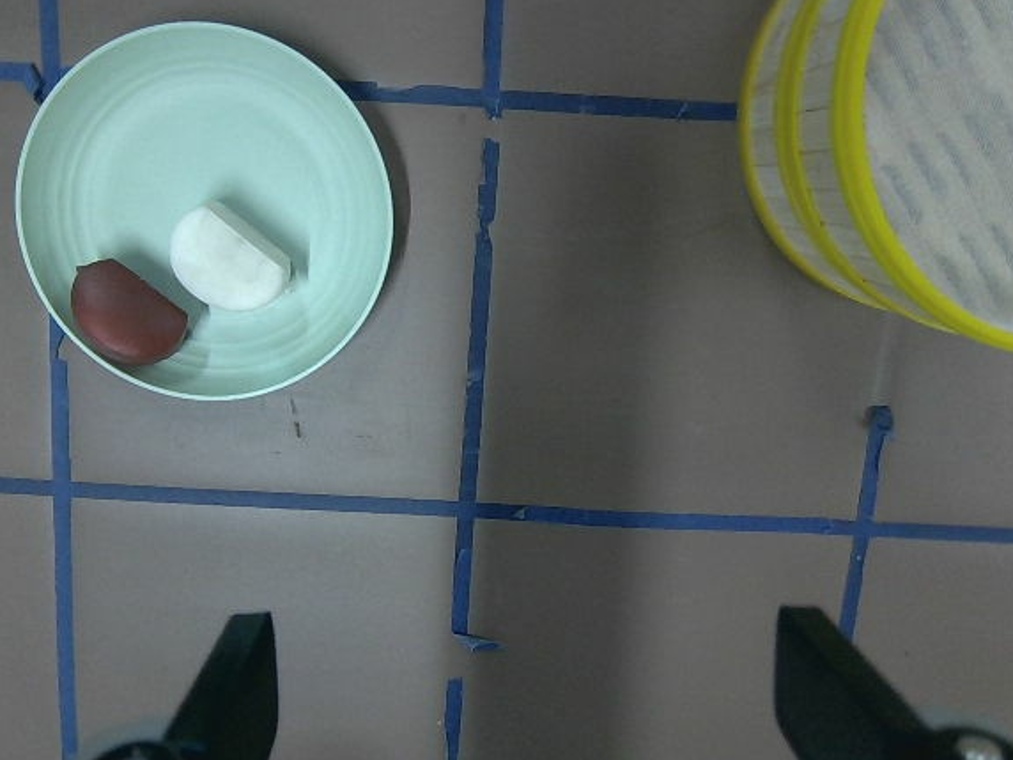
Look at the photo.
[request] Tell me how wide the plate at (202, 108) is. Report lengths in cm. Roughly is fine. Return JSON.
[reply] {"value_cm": 20}
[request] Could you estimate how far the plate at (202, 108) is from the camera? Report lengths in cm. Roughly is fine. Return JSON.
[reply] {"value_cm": 45}
